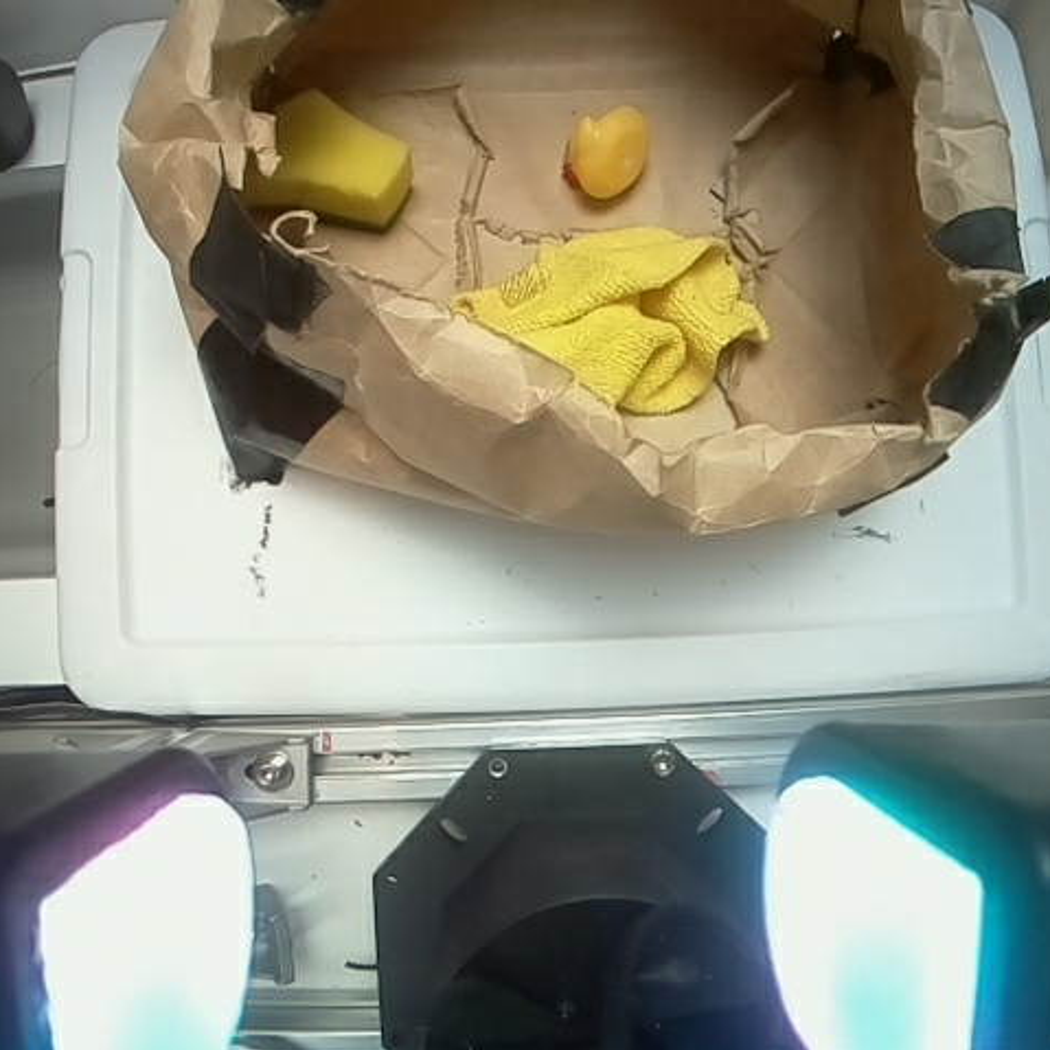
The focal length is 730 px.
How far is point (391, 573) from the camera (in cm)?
27.1
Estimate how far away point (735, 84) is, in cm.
27.7
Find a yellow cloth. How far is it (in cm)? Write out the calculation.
Position in the image: (638, 307)
Edge pixels: (570, 242), (669, 410)
Span in the image = sqrt((669 - 570)^2 + (410 - 242)^2) = 195 px
Real span ≈ 7.1 cm
Distance = focal length * real span / span in the image = 730 * 7.1 / 195 = 26.6 cm
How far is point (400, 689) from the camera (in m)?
0.269
